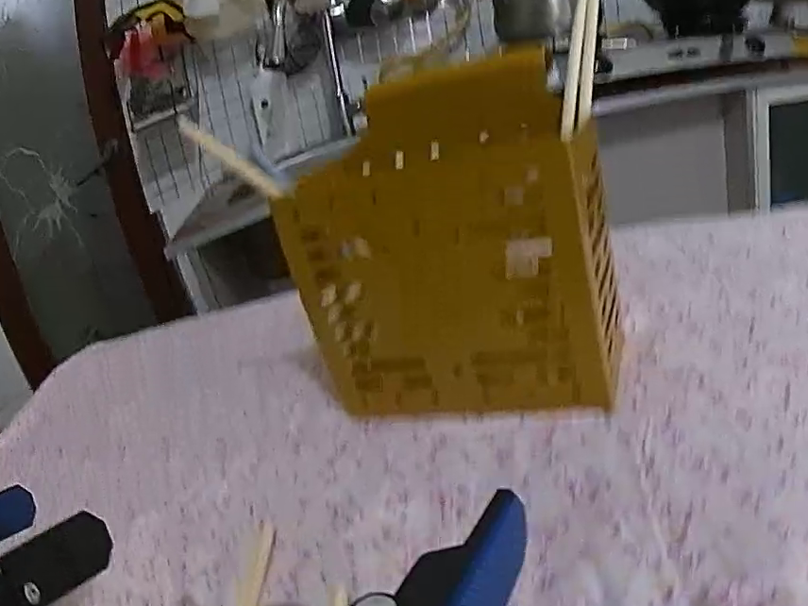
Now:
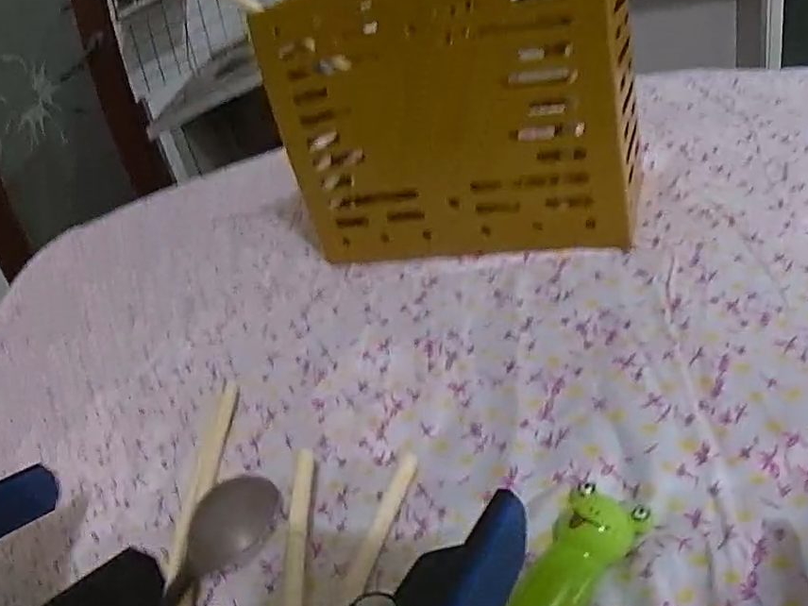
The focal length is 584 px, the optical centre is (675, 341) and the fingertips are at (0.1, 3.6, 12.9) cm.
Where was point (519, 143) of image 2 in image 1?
[511, 323]
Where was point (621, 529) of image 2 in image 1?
out of view
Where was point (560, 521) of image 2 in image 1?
out of view
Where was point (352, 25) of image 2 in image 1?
[363, 215]
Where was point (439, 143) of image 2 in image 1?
[442, 320]
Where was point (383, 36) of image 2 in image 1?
[389, 227]
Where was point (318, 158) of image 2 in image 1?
[335, 325]
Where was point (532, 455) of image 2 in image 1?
[530, 595]
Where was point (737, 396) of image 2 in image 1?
[699, 544]
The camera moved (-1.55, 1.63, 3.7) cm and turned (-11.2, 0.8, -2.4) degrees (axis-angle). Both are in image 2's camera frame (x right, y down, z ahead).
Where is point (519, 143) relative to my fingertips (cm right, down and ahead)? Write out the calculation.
Same point in image 1: (511, 323)
Lens distortion: too large to triangulate
Depth ≈ 20.6 cm
Right of the camera ≈ -5.9 cm
Down from the camera ≈ -7.5 cm
Offset = (right, down, depth) - fingertips = (-5.9, -7.5, 20.6) - (0.1, 3.6, 12.9) = (-6.0, -11.1, 7.7) cm
Would the fingertips close on that exact spot? no
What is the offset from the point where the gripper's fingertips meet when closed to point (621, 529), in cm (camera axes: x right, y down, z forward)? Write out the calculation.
Same point in image 1: out of view, so can't triangulate
Depth ≈ 13.5 cm
Right of the camera ≈ -1.3 cm
Down from the camera ≈ 4.5 cm
Offset = (right, down, depth) - fingertips = (-1.3, 4.5, 13.5) - (0.1, 3.6, 12.9) = (-1.4, 0.9, 0.6) cm
Would the fingertips close on that exact spot? yes
